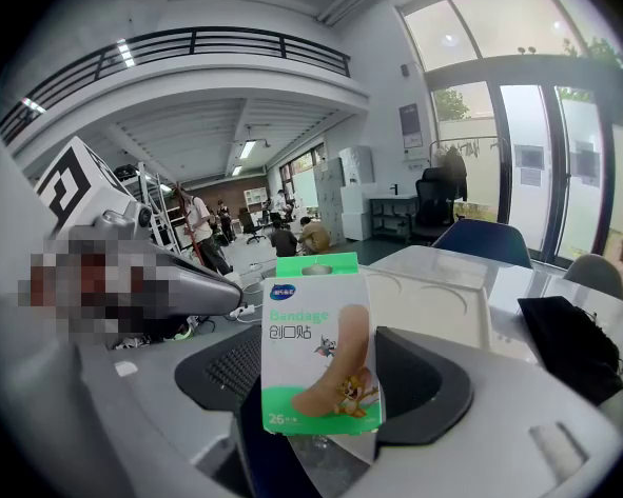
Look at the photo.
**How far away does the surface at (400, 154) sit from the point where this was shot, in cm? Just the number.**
196.4

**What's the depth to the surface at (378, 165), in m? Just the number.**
2.346

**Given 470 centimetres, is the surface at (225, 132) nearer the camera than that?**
Yes

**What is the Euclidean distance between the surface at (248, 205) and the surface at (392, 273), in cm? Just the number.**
570.5

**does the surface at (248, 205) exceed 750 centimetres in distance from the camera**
No

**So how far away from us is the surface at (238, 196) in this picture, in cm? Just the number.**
510.8

